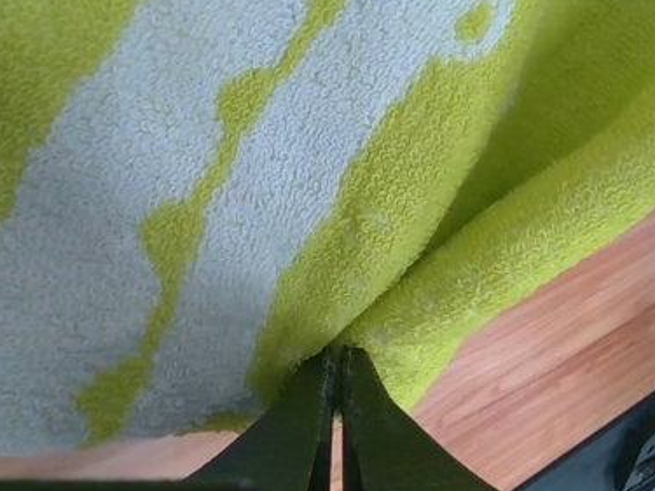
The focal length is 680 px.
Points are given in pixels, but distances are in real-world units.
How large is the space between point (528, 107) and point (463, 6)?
3.0 centimetres

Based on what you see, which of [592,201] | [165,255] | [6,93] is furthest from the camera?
[592,201]

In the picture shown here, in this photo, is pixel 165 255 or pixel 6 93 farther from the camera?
pixel 165 255

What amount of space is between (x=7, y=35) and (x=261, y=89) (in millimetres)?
35

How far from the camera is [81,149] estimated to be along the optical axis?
8.8cm

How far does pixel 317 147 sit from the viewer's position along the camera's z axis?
0.109 metres

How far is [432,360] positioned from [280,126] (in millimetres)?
70

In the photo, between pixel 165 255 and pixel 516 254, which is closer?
pixel 165 255

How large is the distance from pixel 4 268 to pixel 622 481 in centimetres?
34.0

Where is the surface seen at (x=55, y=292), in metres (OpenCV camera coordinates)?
(-0.038, 0.007, 0.095)

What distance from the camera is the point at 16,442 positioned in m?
0.106

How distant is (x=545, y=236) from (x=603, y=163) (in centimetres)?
1.7

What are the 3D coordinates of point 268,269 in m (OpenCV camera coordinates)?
(-0.010, 0.004, 0.116)

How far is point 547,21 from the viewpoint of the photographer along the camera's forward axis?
12.3cm

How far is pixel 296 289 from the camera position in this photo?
4.73 inches

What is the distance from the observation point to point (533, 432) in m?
0.259

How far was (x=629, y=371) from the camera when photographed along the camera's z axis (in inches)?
11.40

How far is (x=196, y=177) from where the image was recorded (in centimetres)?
10.0

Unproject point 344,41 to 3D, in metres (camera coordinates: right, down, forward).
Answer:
(0.003, -0.030, 0.102)

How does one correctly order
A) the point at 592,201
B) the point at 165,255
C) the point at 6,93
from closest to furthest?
the point at 6,93, the point at 165,255, the point at 592,201

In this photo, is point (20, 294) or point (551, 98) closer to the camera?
point (20, 294)

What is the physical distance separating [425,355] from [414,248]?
28 mm

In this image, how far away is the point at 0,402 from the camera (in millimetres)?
99
